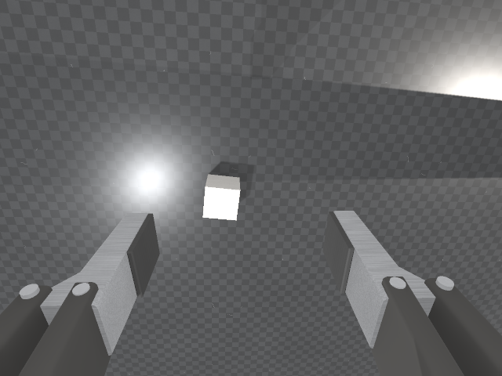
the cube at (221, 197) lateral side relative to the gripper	Left.
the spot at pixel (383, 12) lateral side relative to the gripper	Right.
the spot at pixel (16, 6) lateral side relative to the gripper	Left.
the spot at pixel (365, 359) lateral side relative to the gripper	Right.
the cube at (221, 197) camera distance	24.7 centimetres.
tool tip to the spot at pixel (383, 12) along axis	14.8 centimetres.
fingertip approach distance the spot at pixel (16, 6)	14.0 centimetres.
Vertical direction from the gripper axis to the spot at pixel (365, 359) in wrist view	Down.
